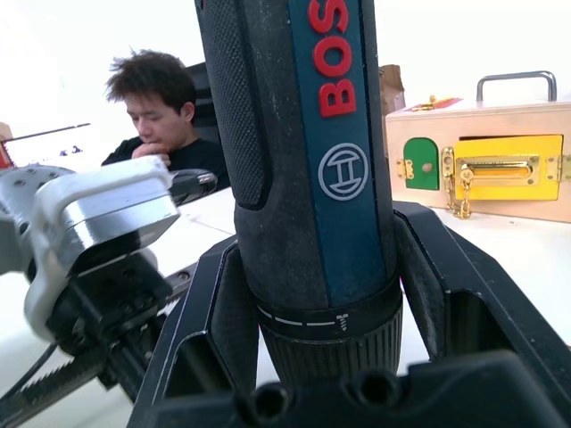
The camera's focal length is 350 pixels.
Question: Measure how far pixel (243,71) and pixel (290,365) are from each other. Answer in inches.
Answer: 2.6 inches.

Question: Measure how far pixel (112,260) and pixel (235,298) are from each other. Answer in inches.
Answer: 4.0 inches.

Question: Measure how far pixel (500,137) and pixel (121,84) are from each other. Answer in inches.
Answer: 31.7 inches.

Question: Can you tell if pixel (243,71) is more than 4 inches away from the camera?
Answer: No.

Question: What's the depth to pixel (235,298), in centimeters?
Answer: 7.7 centimeters.

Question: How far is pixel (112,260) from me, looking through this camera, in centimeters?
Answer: 15.4 centimeters.

